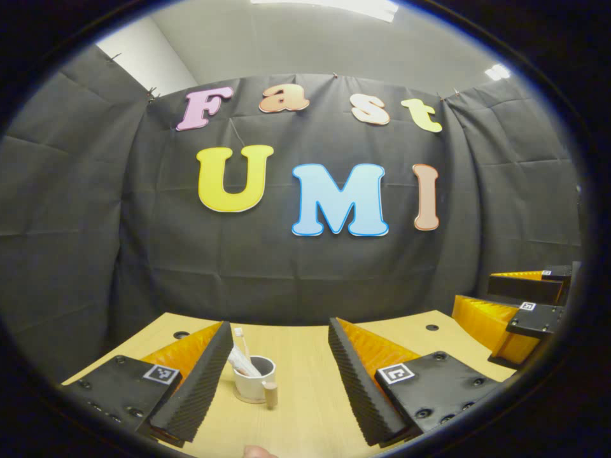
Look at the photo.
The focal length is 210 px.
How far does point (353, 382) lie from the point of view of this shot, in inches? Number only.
2.7
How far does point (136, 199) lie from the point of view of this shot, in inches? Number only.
29.5
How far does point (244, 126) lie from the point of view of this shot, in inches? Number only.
30.5
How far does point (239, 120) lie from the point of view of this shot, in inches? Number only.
30.5
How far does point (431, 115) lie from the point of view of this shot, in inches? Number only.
29.8
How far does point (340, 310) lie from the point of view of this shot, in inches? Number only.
32.1
